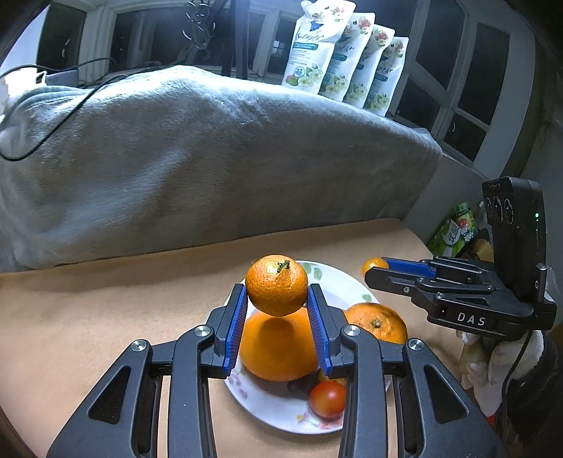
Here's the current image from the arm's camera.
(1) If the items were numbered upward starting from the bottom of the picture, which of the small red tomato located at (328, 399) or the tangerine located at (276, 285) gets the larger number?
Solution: the tangerine
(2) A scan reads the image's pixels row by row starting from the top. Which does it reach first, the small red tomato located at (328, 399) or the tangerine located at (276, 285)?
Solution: the tangerine
